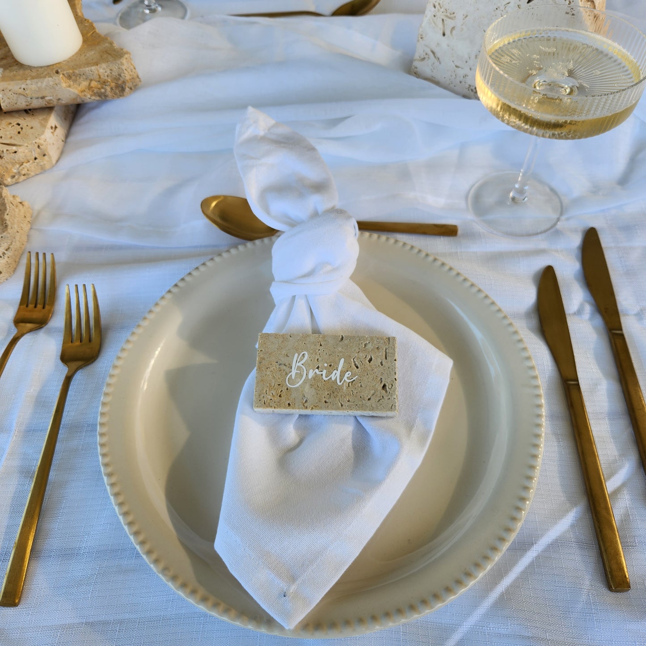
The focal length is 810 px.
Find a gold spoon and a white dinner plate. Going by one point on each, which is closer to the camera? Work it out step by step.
Gold spoon: at (255, 228), depth ≈ 61.0 cm
White dinner plate: at (199, 424), depth ≈ 51.0 cm
Compare the depths: 51.0 < 61.0
Closer: white dinner plate
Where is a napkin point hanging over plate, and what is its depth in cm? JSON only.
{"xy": [316, 457], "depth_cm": 46.7}
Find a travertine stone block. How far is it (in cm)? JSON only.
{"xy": [327, 374], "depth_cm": 47.6}
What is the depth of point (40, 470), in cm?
49.7
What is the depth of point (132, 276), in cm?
59.7
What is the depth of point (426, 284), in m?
0.562
